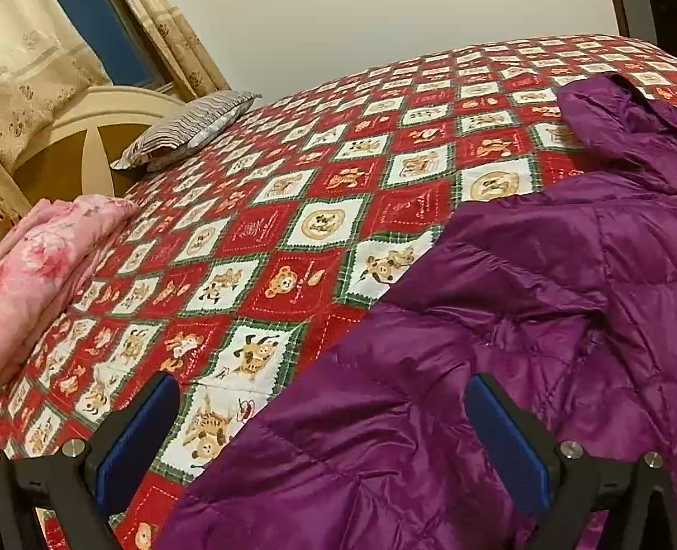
Operator: From the camera's viewpoint, is pixel 440,64 closer in than pixel 121,428?
1: No 2: Yes
Robot: 1: No
Operator: From the camera's viewpoint, is pixel 306,293 closer in than pixel 134,507?
1: No 2: Yes
Robot: 1: No
Operator: From the camera's viewpoint, is pixel 305,318 closer in than pixel 316,51?
1: Yes 2: No
Robot: 1: Yes
Operator: What is the distance between pixel 121,428 and pixel 134,507, measured point to point?
1: 34 cm 2: 19 cm
Robot: 2: 19 cm
